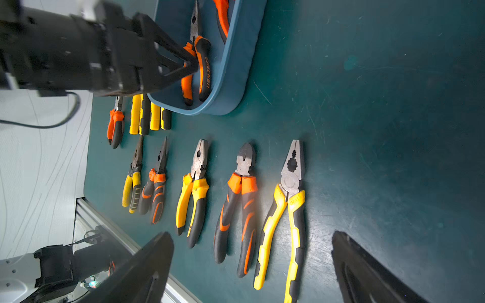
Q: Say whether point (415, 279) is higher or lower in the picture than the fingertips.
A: Point (415, 279) is lower in the picture.
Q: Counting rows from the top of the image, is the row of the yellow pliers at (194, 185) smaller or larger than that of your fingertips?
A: The row number is smaller for the yellow pliers at (194, 185).
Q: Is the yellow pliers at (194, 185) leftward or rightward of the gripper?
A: Left, judging by the image.
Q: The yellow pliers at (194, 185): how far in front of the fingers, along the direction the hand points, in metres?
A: I'd say 0.149 metres.
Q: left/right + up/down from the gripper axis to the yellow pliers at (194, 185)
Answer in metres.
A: It's 0.085 metres left and 0.080 metres down.
